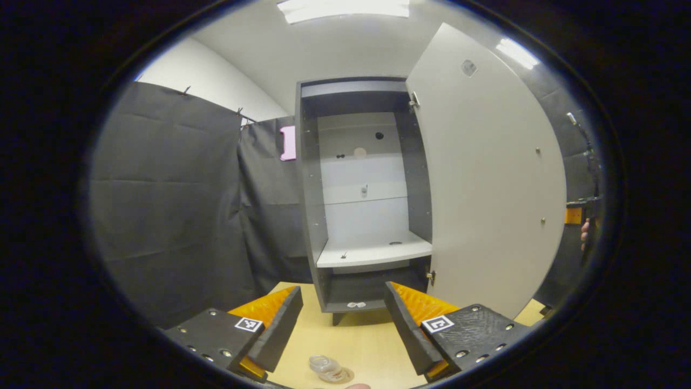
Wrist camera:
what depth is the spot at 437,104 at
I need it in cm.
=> Approximately 30.9 centimeters
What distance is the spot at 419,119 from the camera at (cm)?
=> Approximately 41.9 centimeters
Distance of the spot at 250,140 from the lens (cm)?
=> Approximately 117.8 centimeters
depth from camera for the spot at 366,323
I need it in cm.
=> Approximately 48.7 centimeters
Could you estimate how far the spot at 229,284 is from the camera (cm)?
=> Approximately 77.9 centimeters
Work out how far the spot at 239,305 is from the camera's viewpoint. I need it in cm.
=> Approximately 77.0 centimeters
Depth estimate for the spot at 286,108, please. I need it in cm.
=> Approximately 275.5 centimeters
